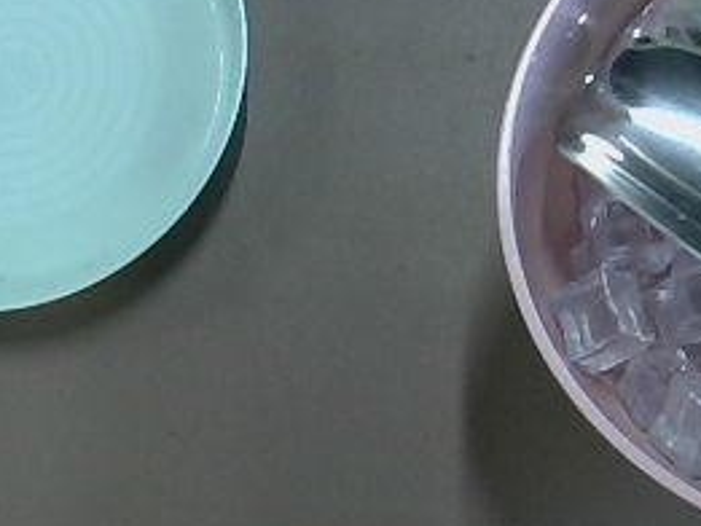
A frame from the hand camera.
Is pixel column 683, row 283 less than 800 mm from the camera? Answer yes or no.
yes
Along the viewing direction, how far away is pixel column 275, row 403? A rough figure will do.
432 mm
I want to know how far pixel column 280, row 409 is from the camera. A rough figure will do.
431 mm
